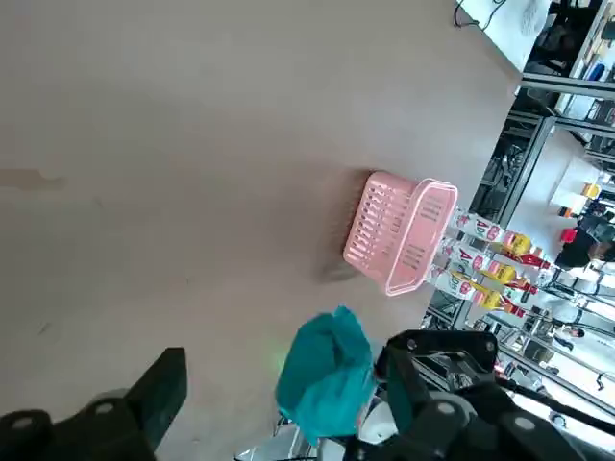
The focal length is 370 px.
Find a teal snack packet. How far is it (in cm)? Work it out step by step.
Location: (326, 375)
Endpoints: (303, 436), (355, 316)
Span in pixels = sqrt((355 - 303)**2 + (436 - 316)**2) = 131 px
Physical span ~ 7.3 cm
Distance from the camera = focal length * physical span / span in pixels = 370 * 7.3 / 131 = 20.6 cm
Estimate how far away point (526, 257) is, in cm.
117.9
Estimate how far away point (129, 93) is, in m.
0.446
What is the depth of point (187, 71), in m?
0.484
